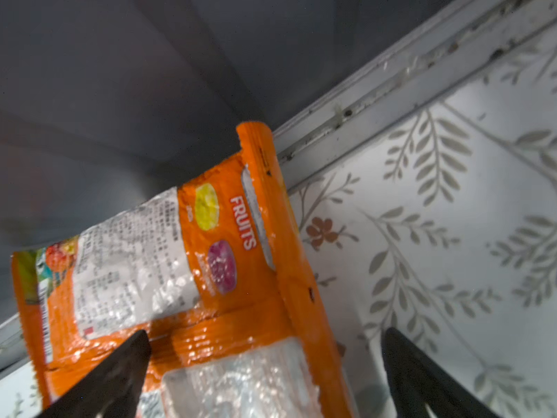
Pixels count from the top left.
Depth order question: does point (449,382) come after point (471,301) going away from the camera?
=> No
